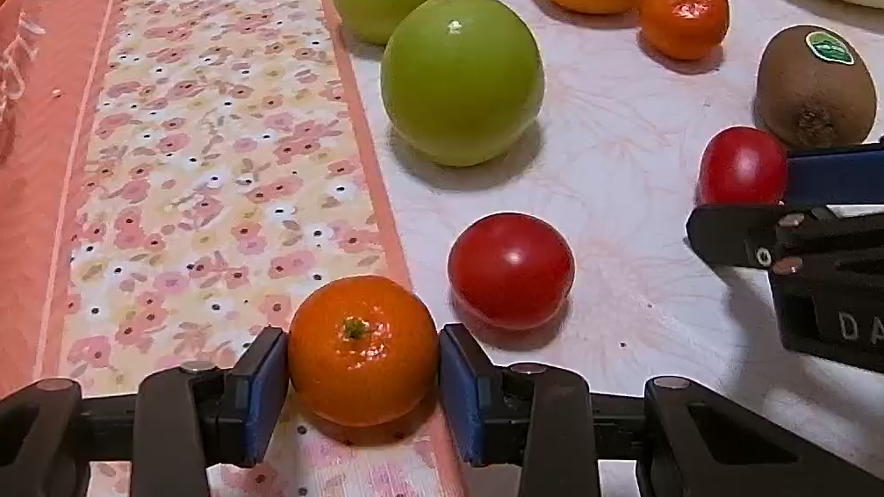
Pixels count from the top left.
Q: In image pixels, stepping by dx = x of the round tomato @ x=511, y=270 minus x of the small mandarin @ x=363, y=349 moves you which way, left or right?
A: Right.
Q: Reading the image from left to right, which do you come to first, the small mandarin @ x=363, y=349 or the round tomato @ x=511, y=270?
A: The small mandarin.
